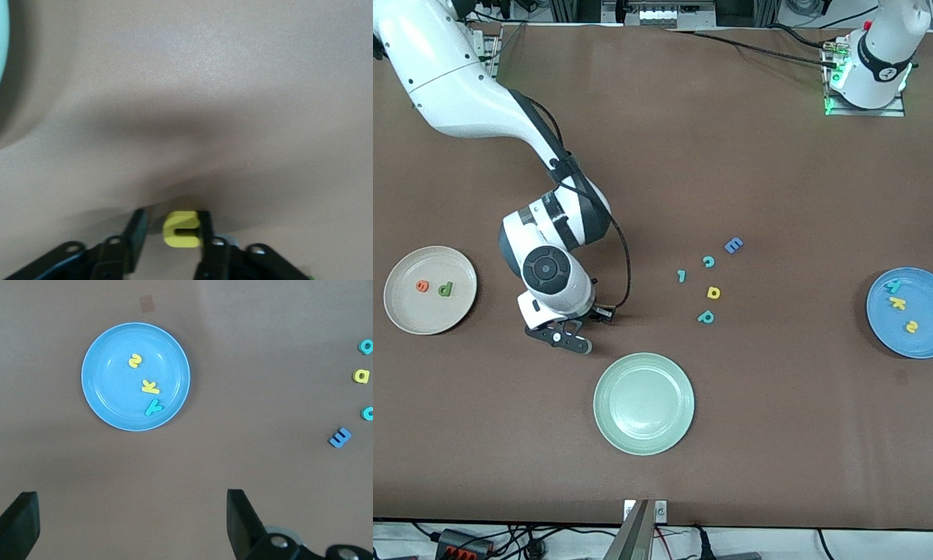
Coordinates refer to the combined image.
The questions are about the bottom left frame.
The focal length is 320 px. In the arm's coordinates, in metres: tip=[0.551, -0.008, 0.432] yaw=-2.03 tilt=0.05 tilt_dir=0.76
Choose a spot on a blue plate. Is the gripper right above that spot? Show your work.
Blue plate: pixel (104, 390)
Where the gripper would land: (159, 392)
Offset right in the image ≈ -0.101 m
Offset up in the image ≈ 0.004 m
Image right, in the arm's axes = (cos(yaw), sin(yaw)) = (cos(-2.03), sin(-2.03)) = (-0.443, -0.896)
Image up, in the arm's axes = (-sin(yaw), cos(yaw)) = (0.896, -0.443)
Move = offset right × image right + offset up × image up = -0.101 × (-0.443, -0.896) + 0.004 × (0.896, -0.443) = (0.048, 0.089) m
Target = tip + move = (0.551, -0.008) + (0.048, 0.089) = (0.599, 0.081) m
Distance to move = √(0.048² + 0.089²) = 0.101 m
Lined up (within 0.02 m)? 0.101 ≥ 0.02, so no
